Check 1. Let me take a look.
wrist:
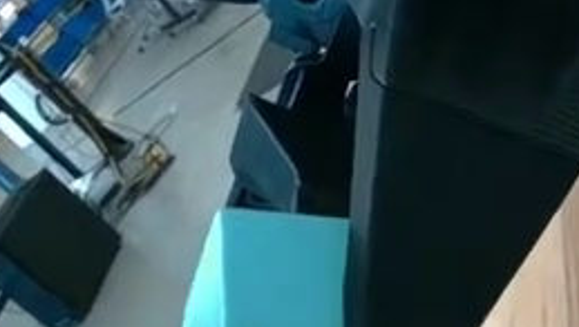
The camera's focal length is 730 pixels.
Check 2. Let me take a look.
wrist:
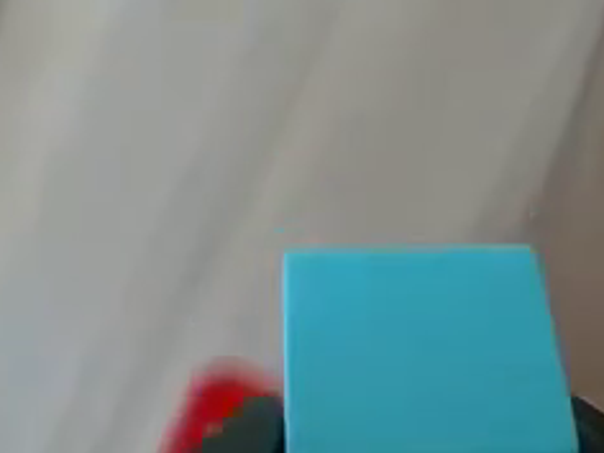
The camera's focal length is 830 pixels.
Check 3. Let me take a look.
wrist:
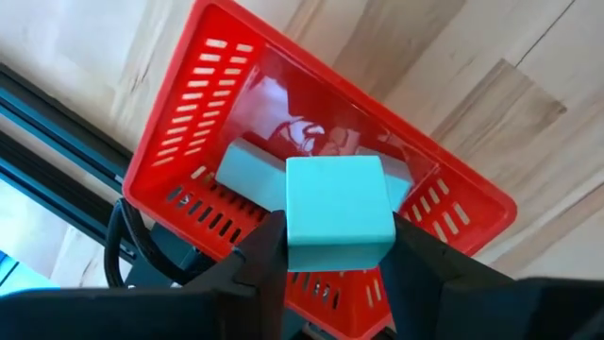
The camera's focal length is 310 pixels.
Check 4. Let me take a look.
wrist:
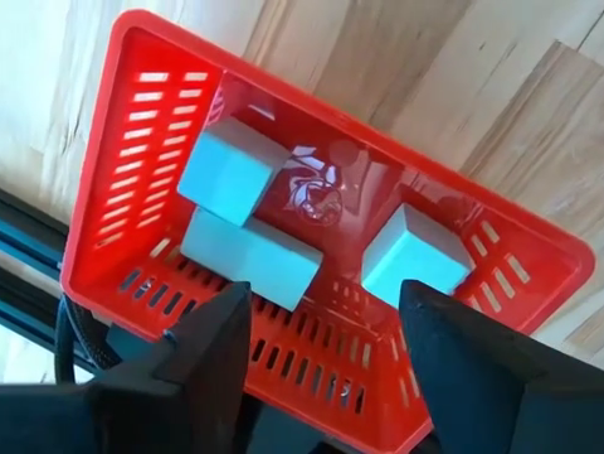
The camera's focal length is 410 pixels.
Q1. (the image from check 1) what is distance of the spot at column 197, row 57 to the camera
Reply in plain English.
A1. It's roughly 550.3 centimeters from the lens.

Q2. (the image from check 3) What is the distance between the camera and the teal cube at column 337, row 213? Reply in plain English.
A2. Roughly 8.9 centimeters.

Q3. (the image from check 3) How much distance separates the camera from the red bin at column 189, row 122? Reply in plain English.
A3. About 16.3 centimeters.

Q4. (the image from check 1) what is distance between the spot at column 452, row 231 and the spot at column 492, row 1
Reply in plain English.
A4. The distance is about 2.8 centimeters.

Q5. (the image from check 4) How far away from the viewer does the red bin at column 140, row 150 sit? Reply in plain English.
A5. 15.2 centimeters.

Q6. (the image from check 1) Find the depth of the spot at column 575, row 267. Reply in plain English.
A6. Looks like 49.9 centimeters.

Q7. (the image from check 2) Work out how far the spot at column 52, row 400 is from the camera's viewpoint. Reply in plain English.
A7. Maybe 26.4 centimeters.

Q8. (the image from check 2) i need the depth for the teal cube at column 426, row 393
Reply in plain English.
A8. It's roughly 8.7 centimeters from the lens.

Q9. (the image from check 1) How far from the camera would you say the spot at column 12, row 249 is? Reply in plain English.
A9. That's 347.6 centimeters.

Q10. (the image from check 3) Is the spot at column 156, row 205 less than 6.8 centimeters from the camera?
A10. Nope

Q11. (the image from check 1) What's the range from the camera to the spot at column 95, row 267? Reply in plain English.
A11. Roughly 381.1 centimeters from the viewpoint.

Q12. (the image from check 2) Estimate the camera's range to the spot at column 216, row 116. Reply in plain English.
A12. Maybe 26.3 centimeters.

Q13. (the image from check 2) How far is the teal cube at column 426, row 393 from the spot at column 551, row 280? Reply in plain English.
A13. About 15.0 centimeters.

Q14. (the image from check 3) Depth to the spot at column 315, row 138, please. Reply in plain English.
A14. Looks like 18.5 centimeters.

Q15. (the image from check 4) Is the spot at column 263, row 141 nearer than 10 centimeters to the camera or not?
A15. Nope

